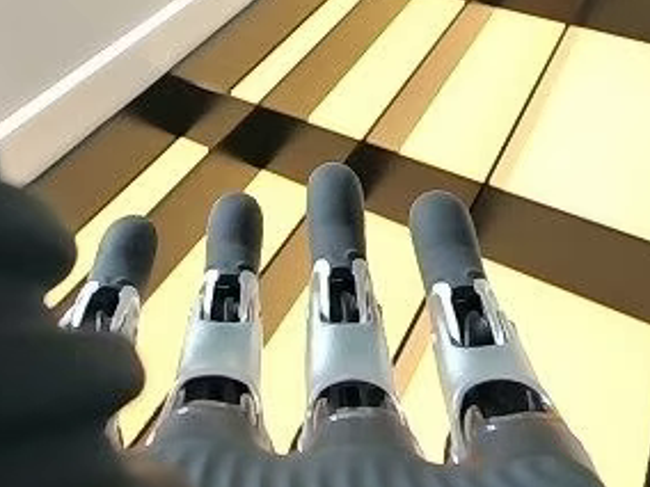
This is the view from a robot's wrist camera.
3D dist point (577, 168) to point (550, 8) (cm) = 39.0
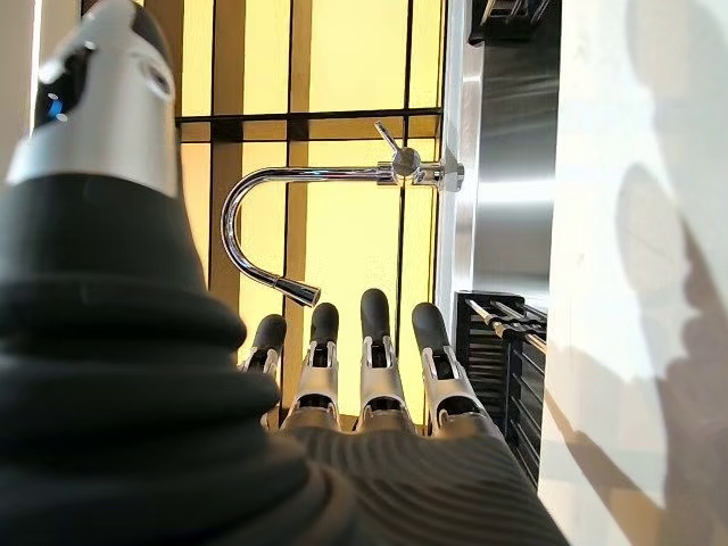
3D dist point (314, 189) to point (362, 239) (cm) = 13.6
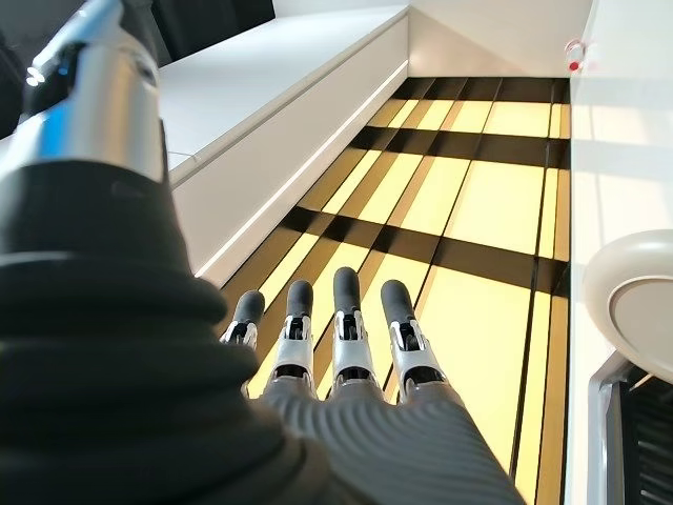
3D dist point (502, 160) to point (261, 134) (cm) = 84.3
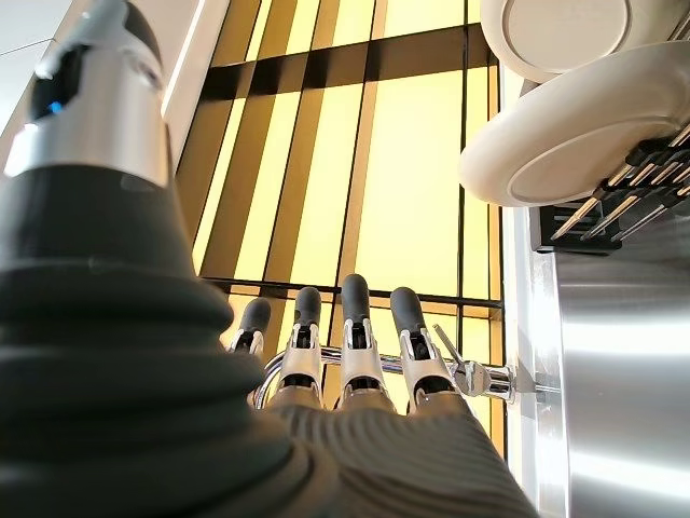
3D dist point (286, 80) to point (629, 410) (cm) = 96.1
